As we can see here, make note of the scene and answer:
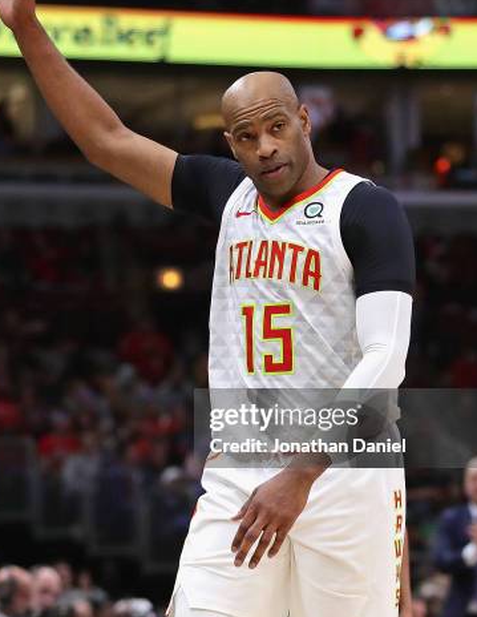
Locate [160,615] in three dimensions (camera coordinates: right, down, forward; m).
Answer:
(-0.56, 2.18, 23.71)

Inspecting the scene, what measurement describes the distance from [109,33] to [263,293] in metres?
38.5

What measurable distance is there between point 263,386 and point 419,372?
32.5 m

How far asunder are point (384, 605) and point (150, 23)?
128 feet

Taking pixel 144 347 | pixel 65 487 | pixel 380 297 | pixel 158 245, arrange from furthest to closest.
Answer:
pixel 158 245 > pixel 144 347 > pixel 65 487 > pixel 380 297

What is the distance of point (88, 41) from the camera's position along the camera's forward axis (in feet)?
153

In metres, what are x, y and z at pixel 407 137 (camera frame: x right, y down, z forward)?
(2.76, -2.79, 54.42)

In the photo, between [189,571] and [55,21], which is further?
[55,21]

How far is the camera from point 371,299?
324 inches

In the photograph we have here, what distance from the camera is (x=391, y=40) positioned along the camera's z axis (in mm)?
49001

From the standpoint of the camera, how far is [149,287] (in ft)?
163

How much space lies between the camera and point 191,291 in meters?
49.5

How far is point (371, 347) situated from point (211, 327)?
0.89 metres

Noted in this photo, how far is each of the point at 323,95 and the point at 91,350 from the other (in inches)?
482

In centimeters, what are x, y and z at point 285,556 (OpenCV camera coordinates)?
(12, 63, 851)

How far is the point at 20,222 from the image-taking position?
49.8 m

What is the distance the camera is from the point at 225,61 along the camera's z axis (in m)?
48.5

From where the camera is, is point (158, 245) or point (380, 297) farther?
point (158, 245)

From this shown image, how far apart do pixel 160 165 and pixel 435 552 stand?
981cm

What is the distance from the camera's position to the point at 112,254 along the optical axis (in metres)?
49.8

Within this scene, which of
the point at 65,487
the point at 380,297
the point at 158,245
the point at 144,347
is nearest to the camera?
the point at 380,297

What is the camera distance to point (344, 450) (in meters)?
8.25
